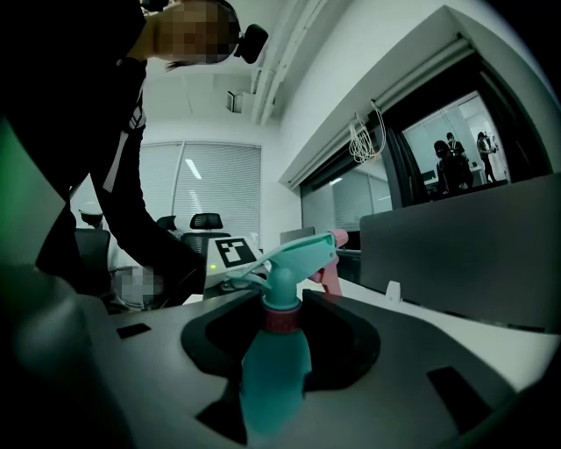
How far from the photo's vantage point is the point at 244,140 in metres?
1.756

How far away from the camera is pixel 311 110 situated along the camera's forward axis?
936 millimetres

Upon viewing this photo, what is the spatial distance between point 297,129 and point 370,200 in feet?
3.363

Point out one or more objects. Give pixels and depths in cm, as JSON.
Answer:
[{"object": "collar", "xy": [280, 320], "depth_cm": 8.6}]

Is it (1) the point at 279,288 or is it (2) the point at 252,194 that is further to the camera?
(2) the point at 252,194

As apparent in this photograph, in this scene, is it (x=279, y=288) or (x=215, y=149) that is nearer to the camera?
(x=279, y=288)

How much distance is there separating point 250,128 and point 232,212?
1.392 metres

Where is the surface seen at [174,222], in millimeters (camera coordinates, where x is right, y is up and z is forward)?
(-1184, 44, 1242)

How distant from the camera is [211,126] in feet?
5.325

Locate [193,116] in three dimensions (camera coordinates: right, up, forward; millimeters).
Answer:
(-1424, 1778, 1534)

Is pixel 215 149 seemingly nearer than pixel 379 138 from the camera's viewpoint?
No

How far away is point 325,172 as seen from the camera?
4.920ft

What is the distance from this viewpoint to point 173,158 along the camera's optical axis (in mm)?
1448

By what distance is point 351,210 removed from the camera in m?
1.200

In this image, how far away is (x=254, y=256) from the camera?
19.3cm

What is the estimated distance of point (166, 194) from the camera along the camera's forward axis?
1.409 meters

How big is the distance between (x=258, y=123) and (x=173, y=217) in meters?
1.890

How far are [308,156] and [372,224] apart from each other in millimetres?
1095
